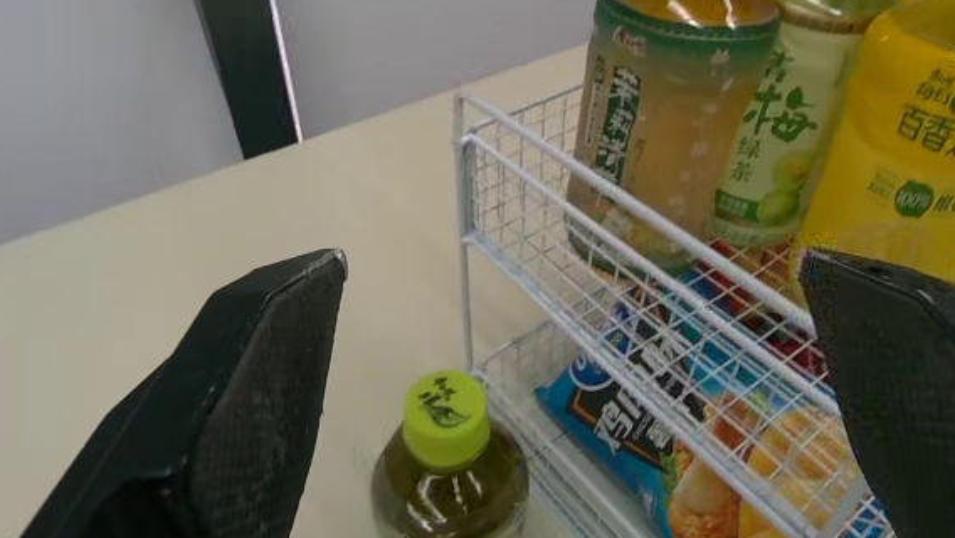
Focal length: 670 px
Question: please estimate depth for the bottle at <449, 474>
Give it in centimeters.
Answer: 23.5 cm

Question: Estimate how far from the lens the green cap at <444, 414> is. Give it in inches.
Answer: 9.0 in

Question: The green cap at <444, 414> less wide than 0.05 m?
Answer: yes

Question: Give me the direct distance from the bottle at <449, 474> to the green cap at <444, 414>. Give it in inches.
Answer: 1.0 in

